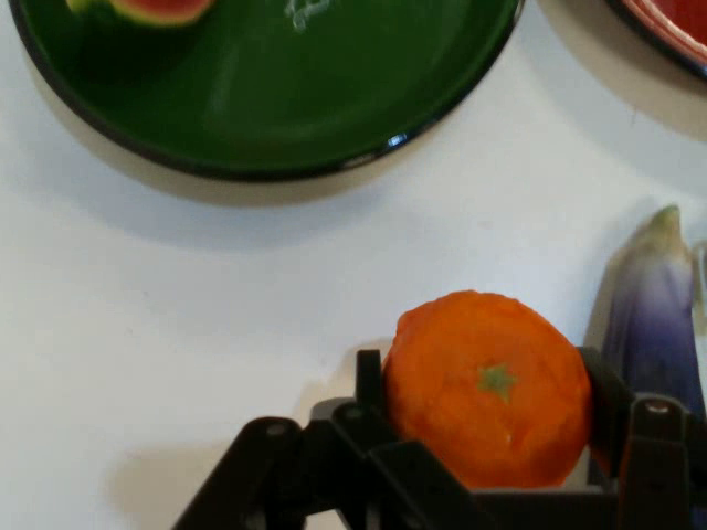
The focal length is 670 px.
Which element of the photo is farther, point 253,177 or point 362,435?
point 253,177

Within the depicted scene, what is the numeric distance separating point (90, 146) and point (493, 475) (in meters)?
0.233

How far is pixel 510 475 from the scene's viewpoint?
0.483 feet

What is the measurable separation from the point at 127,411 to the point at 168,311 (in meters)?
0.043

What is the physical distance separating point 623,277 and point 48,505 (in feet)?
0.818

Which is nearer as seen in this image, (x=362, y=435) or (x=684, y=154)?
(x=362, y=435)

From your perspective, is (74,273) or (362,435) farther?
(74,273)

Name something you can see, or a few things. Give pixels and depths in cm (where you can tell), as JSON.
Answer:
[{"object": "green plate", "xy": [333, 99], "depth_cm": 29.8}, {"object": "orange mandarin", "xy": [488, 387], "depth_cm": 15.6}, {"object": "watermelon slice", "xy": [156, 10]}, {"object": "purple eggplant", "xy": [654, 320], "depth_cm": 25.4}, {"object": "large red plate", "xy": [676, 31], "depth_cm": 28.4}]

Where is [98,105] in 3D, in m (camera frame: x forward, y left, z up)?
(0.274, 0.104, 0.065)

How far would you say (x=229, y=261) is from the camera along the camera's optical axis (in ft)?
0.943

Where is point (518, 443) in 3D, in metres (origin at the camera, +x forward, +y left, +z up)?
(0.149, -0.036, -0.040)

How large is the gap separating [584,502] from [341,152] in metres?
0.192

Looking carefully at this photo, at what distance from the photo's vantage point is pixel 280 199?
0.293 m

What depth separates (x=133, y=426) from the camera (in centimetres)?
27.3

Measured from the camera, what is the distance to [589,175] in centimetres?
29.5

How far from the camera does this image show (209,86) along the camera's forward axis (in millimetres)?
301

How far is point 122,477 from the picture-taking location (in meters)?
0.269

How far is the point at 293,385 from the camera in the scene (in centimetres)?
27.6
